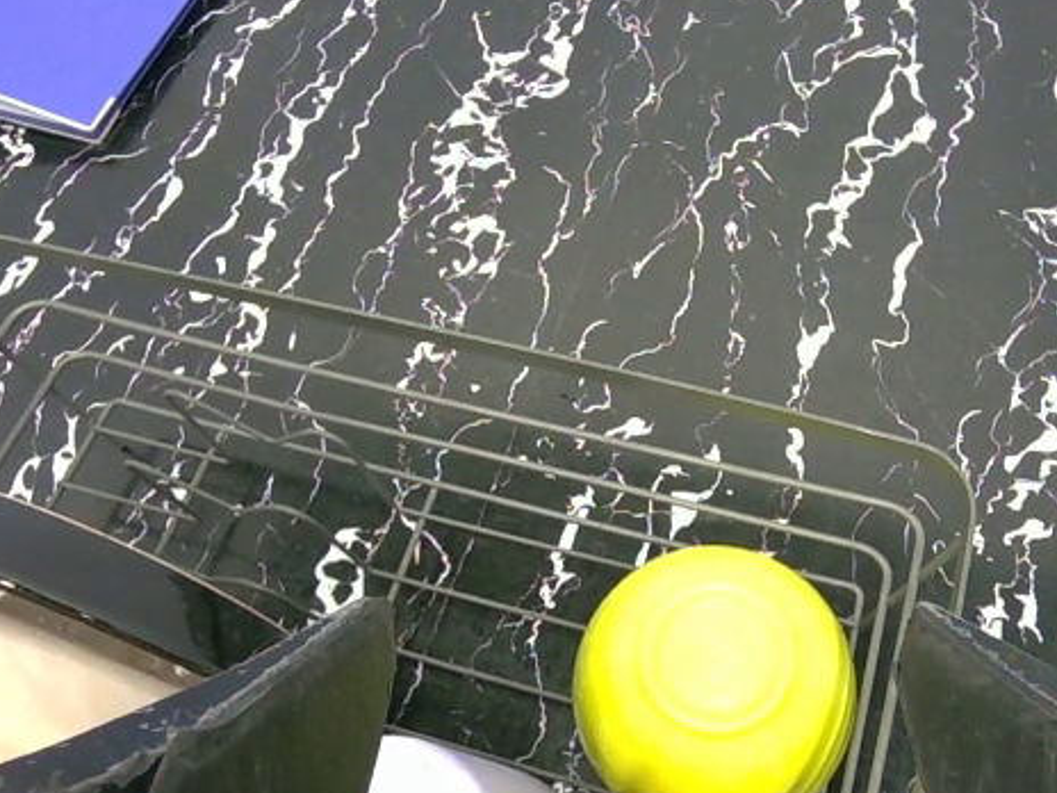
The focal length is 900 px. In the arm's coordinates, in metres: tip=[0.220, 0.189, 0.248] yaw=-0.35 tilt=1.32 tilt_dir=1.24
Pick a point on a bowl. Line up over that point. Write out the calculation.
Bowl: pixel (716, 671)
Spot straight below the gripper: (676, 780)
Offset right in the image ≈ 0.015 m
Offset up in the image ≈ 0.033 m
Image right, in the arm's axes = (cos(yaw), sin(yaw)) = (cos(-0.35), sin(-0.35)) = (0.939, -0.343)
Image up, in the arm's axes = (-sin(yaw), cos(yaw)) = (0.343, 0.939)
Move = offset right · image right + offset up · image up = 0.015 · (0.939, -0.343) + 0.033 · (0.343, 0.939) = (0.025, 0.026) m
Goal = tip + move = (0.220, 0.189) + (0.025, 0.026) = (0.245, 0.215) m
Distance to move = √(0.025² + 0.026²) = 0.036 m
Lined up before moving (within 0.02 m)? 0.036 ≥ 0.02, so no
